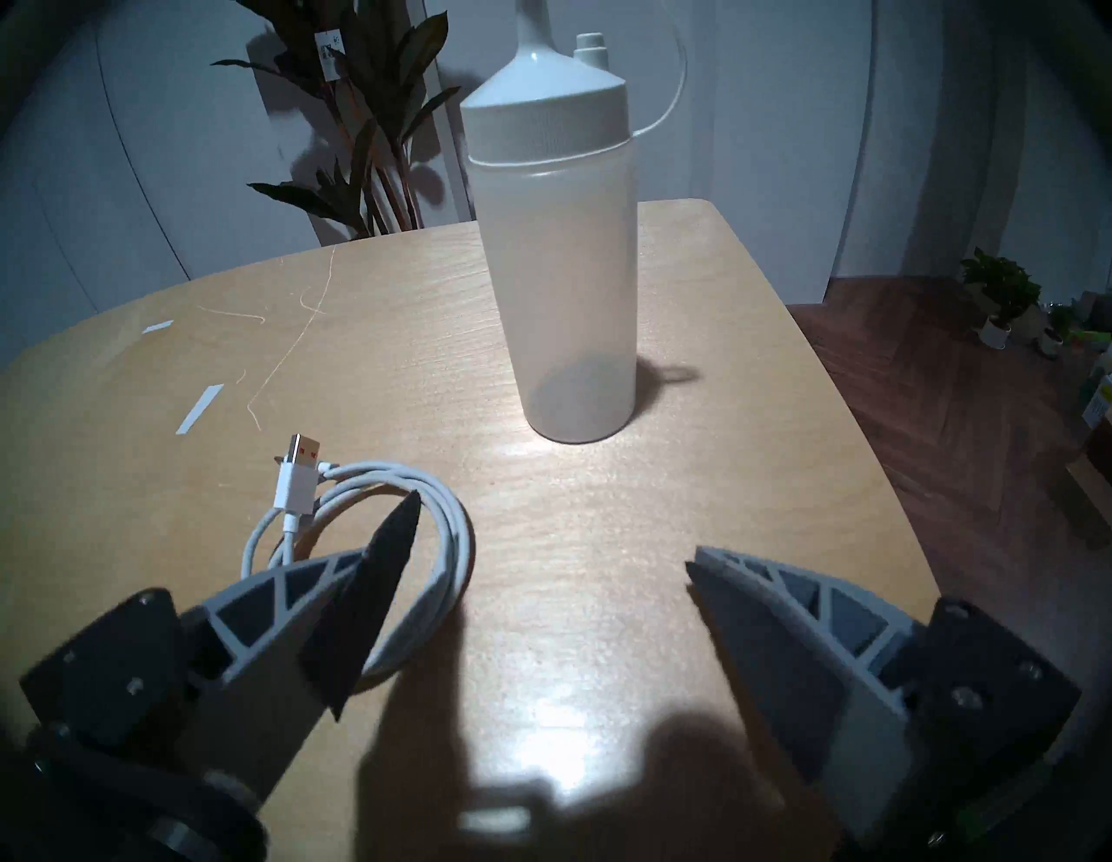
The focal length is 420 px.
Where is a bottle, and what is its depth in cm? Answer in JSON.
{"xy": [546, 127], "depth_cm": 9.5}
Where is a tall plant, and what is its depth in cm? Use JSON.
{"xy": [384, 67], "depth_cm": 94.8}
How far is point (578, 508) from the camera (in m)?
0.159
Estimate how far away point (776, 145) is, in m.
1.137
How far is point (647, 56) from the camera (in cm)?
112.7
